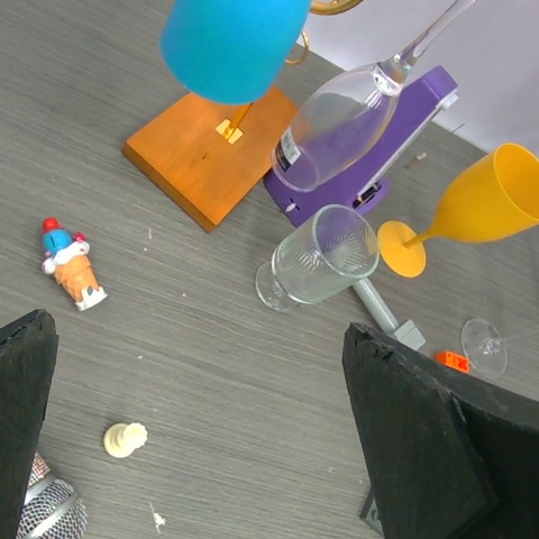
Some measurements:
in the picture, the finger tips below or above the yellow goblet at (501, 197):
below
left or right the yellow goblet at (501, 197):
right
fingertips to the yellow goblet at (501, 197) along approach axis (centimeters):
24.9
